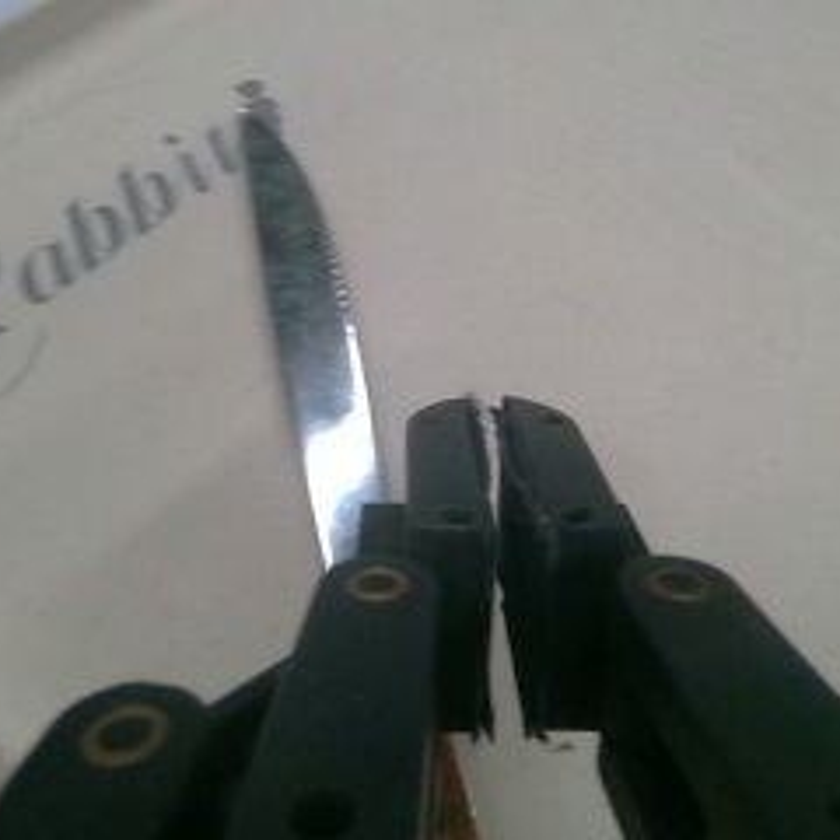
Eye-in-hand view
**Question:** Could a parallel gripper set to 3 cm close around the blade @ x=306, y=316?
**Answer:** yes

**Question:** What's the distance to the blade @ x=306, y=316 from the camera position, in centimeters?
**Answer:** around 15.5 cm

